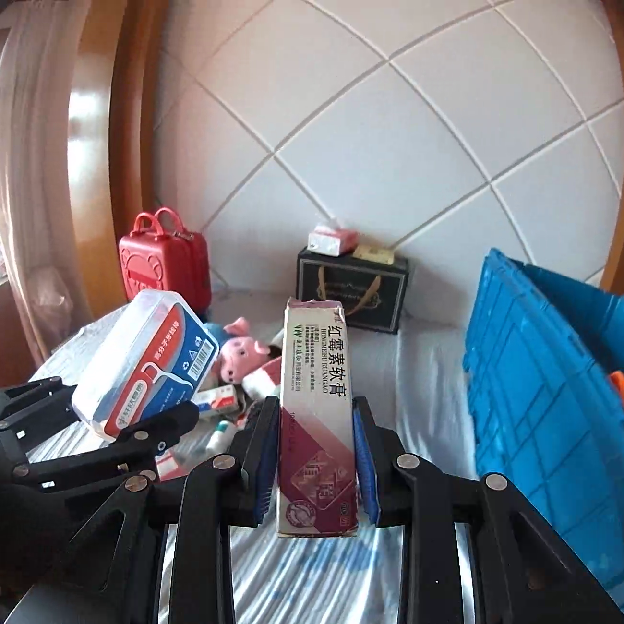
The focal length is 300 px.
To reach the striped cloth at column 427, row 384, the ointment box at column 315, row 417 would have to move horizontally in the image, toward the right.
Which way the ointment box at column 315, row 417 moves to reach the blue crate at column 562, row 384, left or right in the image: right.
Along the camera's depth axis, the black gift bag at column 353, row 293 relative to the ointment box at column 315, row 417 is farther.
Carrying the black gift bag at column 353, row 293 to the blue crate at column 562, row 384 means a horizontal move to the right in the frame.
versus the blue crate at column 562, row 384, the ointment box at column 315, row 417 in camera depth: closer
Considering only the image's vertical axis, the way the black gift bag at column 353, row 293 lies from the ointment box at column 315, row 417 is up.
